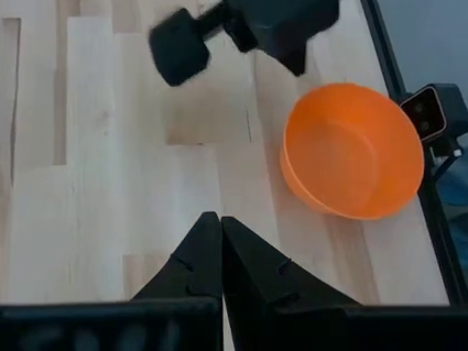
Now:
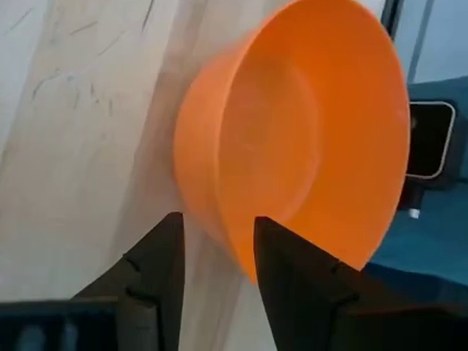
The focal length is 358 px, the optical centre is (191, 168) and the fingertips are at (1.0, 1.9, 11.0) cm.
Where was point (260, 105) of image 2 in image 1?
[319, 143]
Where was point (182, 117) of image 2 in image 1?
[282, 164]
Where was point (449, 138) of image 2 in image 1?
[440, 104]
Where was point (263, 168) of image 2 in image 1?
[339, 171]
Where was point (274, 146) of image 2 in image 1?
[339, 158]
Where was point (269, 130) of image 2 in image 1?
[331, 152]
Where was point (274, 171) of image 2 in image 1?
[346, 170]
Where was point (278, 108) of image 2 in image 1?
[330, 140]
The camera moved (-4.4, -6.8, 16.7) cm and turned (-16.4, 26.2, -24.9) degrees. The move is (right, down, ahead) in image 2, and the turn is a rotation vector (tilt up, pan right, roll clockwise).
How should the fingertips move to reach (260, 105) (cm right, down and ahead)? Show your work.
Same point in image 1: (319, 143)
Lens distortion: small
Without the rotation = (319, 143) rotated by (16.4, -26.2, 24.9) degrees = (177, 63)
Shift in x = 177 − 260 = -83 px
Pixels from centre = 177 − 191 = -14 px
Depth = (focal length × move right − pixels from centre × move ahead) ÷ shift = (358 × (-4.4) − (-14) × 16.7) ÷ (-83) = (-1575.2 − (-233.8)) ÷ (-83) = -1341.4 ÷ (-83) = 16.2 cm
Right of the camera = (x − centre x) × depth ÷ focal length = (260 − 191) × 16.2 ÷ 358 = 3.1 cm
Down from the camera = (y − centre y) × depth ÷ focal length = (105 − 168) × 16.2 ÷ 358 = -2.9 cm
Offset = (right, down, depth) − fingertips = (3.1, -2.9, 16.2) − (1.0, 1.9, 11.0) = (2.1, -4.8, 5.2) cm
Between the fingers? no
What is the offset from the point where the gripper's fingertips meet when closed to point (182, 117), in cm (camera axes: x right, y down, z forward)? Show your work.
Same point in image 1: (282, 164)
Lens distortion: small
Without the rotation = (282, 164) rotated by (16.4, -26.2, 24.9) degrees = (136, 65)
Shift in y = 65 − 117 = -52 px
Pixels from centre = 65 − 168 = -103 px
Depth = (focal length × move down − pixels from centre × move ahead) ÷ shift = (358 × (-6.8) − (-103) × 16.7) ÷ (-52) = (-2434.4 − (-1720.1)) ÷ (-52) = -714.3 ÷ (-52) = 13.7 cm
Right of the camera = (x − centre x) × depth ÷ focal length = (182 − 191) × 13.7 ÷ 358 = -0.3 cm
Down from the camera = (y − centre y) × depth ÷ focal length = (117 − 168) × 13.7 ÷ 358 = -2.0 cm
Offset = (right, down, depth) − fingertips = (-0.3, -2.0, 13.7) − (1.0, 1.9, 11.0) = (-1.3, -3.9, 2.7) cm
Between the fingers? no
